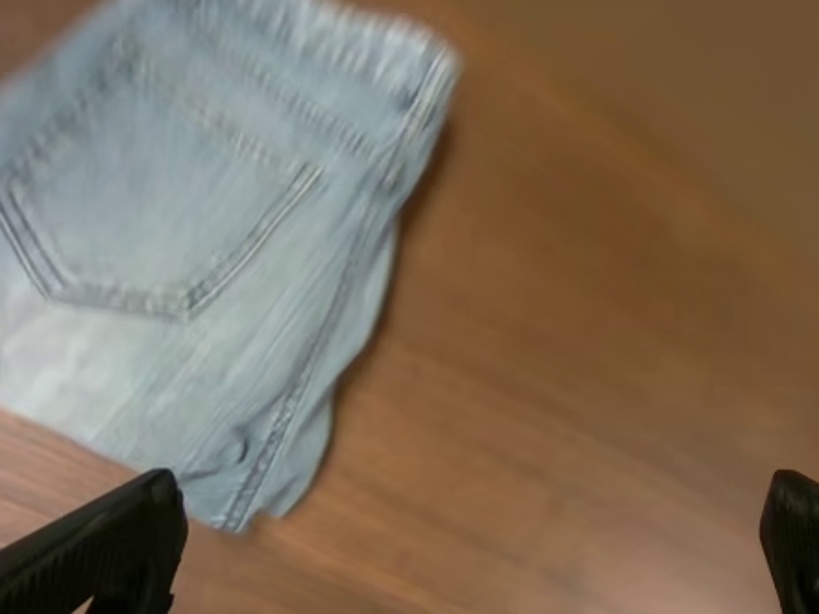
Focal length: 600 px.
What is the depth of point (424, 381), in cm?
37.9
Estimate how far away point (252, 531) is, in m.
0.322
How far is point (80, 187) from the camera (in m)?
0.307
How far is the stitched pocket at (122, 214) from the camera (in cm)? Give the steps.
Physical span: about 13.3 cm
Edges: (49, 296), (219, 108)
Apparent span = sqrt((219 - 49)^2 + (296 - 108)^2) = 253 px
Distance from the camera = focal length * physical span / apparent span = 600 * 13.3 / 253 = 31.5 cm
